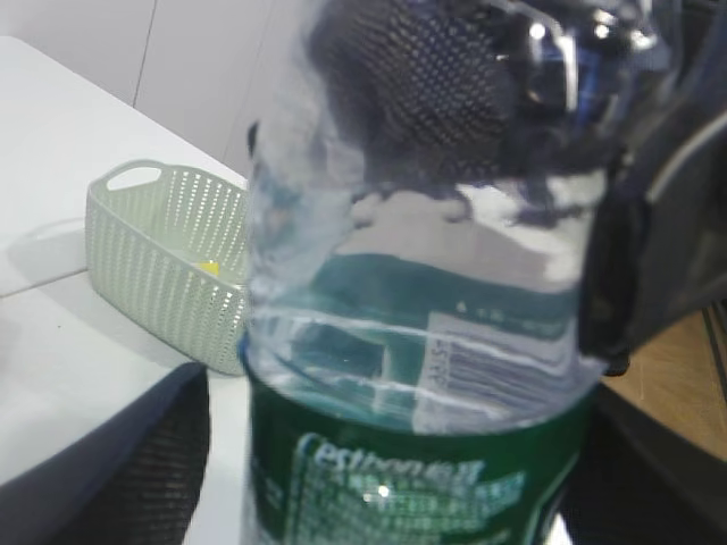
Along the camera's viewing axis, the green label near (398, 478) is 6.5 centimetres out.
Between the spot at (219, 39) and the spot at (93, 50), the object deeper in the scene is the spot at (219, 39).
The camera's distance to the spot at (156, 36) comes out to 118.6 centimetres.
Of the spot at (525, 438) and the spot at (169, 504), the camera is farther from the spot at (169, 504).
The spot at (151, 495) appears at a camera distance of 9.0 centimetres.
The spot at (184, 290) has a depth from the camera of 43.4 centimetres.
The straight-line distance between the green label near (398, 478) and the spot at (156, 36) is 129.9 centimetres.
